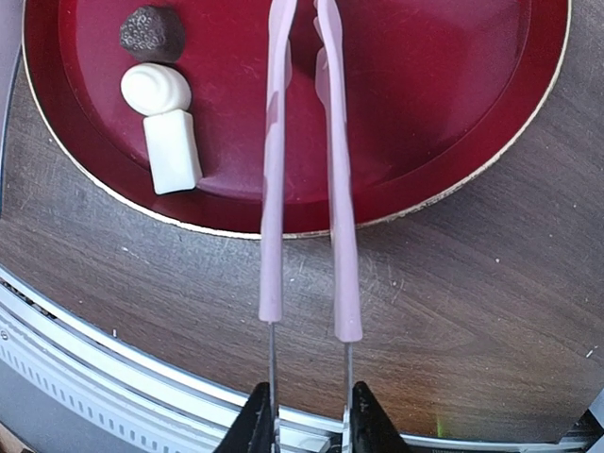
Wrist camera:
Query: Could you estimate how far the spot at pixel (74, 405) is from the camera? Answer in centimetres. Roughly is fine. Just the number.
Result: 21
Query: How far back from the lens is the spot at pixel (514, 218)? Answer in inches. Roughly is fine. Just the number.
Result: 6
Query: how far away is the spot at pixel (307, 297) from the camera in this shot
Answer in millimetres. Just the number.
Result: 169
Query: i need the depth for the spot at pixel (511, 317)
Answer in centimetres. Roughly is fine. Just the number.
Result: 17
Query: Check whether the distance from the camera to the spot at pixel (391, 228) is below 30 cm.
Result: yep
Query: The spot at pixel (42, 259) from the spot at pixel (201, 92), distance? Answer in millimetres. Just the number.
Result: 169
